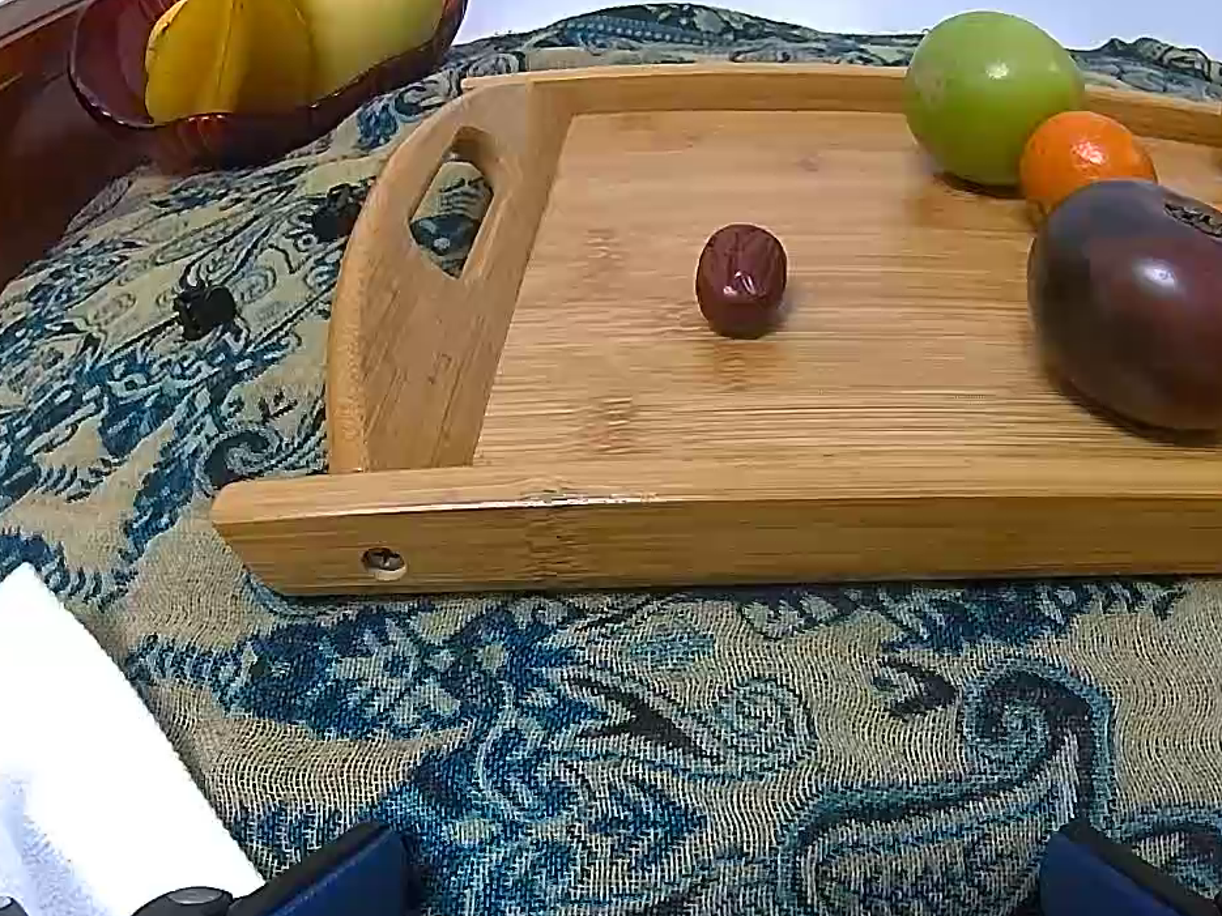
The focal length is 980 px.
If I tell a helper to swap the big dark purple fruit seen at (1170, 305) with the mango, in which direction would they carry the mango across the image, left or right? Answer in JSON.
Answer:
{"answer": "right"}
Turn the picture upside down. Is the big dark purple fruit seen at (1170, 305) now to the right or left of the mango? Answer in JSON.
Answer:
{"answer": "left"}
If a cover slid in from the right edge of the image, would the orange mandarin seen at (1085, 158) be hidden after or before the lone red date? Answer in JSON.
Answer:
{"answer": "before"}
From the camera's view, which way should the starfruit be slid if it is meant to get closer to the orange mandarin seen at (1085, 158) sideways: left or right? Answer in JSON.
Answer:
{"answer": "right"}
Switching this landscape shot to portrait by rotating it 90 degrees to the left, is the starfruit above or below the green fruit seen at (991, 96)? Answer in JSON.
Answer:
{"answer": "below"}
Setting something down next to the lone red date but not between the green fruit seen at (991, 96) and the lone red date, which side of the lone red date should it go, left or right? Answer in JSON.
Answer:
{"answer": "left"}
